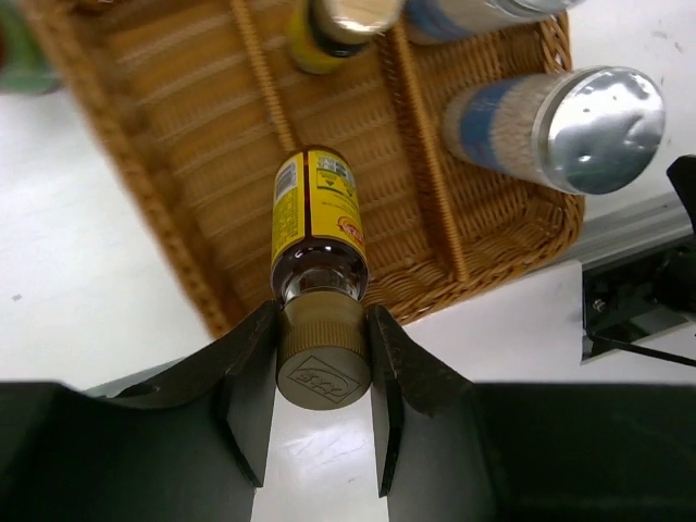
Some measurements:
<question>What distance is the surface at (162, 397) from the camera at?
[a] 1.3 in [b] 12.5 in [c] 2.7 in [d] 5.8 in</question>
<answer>c</answer>
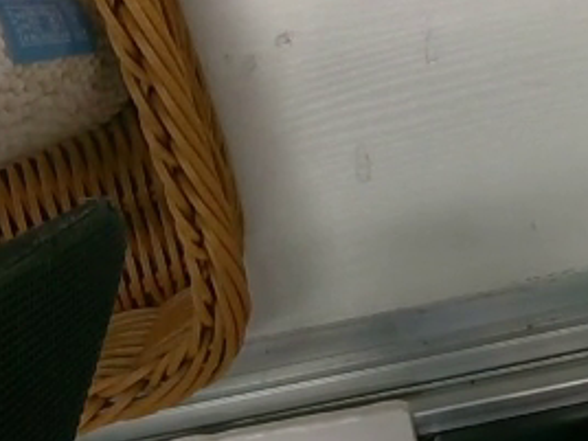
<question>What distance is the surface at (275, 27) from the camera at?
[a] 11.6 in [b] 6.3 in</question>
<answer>a</answer>
